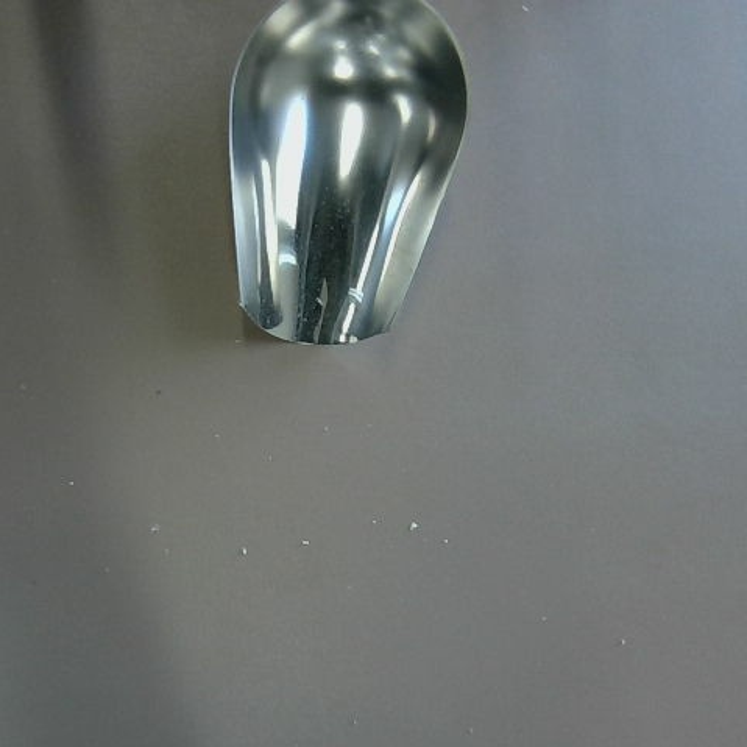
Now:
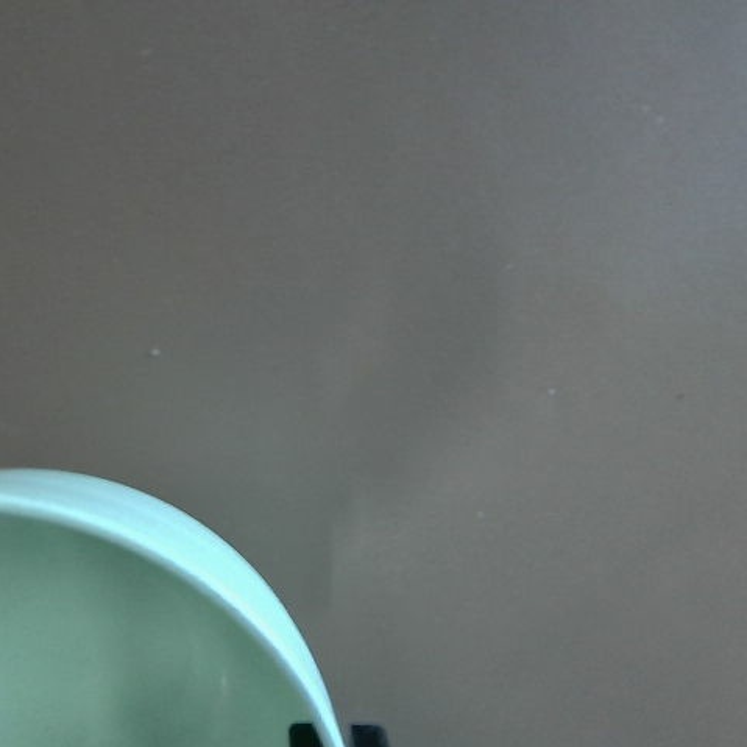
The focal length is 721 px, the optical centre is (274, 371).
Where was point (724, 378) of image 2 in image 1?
[61, 567]
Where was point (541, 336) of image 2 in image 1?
out of view
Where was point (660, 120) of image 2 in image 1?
out of view
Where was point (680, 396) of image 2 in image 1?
[39, 578]
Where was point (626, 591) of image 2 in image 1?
[30, 691]
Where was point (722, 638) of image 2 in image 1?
[96, 718]
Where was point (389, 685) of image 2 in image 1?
out of view
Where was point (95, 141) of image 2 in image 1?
out of view
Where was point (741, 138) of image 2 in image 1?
[43, 449]
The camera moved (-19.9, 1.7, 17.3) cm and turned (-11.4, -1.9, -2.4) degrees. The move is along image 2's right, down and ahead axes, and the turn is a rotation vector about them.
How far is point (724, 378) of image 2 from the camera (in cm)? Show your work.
In image 1: (61, 567)
Lens distortion: small
With the camera's turn undone = (61, 567) rotated by (11.4, 1.9, 2.4) degrees = (88, 410)
Disparity in x = 88 − 724 = -636 px
Pixels from centre = 88 − 274 = -186 px
Depth = (focal length × move right − pixels from centre × move ahead) ÷ disparity = (721 × (-19.9) − (-186) × 17.3) ÷ (-636) = (-14347.9 − (-3217.8)) ÷ (-636) = -11130.1 ÷ (-636) = 17.5 cm
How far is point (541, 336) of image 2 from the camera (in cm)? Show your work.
In image 1: out of view, so can't triangulate
Estimated depth ≈ 17.0 cm
